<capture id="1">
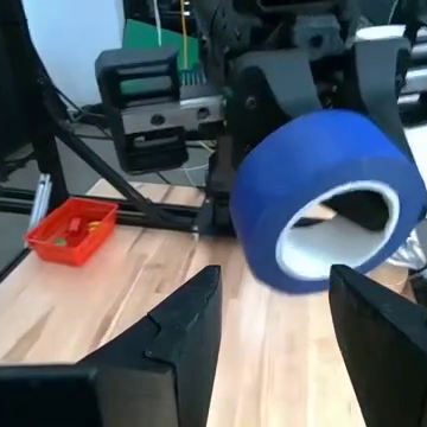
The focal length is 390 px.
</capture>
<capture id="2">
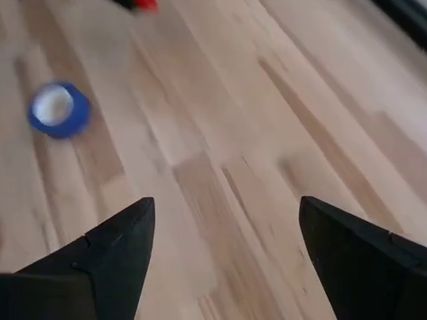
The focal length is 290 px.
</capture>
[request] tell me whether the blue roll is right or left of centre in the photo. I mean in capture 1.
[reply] right
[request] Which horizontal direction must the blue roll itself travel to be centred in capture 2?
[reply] right
